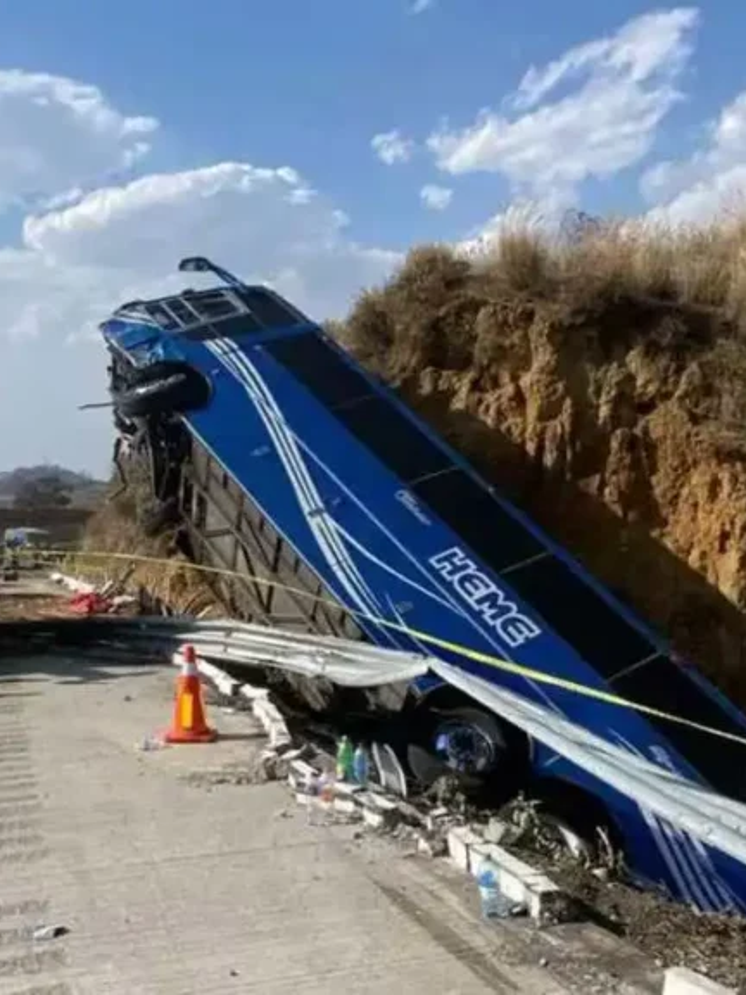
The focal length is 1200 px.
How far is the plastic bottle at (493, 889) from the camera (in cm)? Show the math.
Opposite edges: (486, 866), (496, 918)
Physical size ≈ 22.1 cm
Size in pixels = √((496 - 486)² + (918 - 866)²) = 53 px
Distance from the camera = focal length × physical size / size in pixels = 1200 × 22.1 / 53 = 500.4 cm
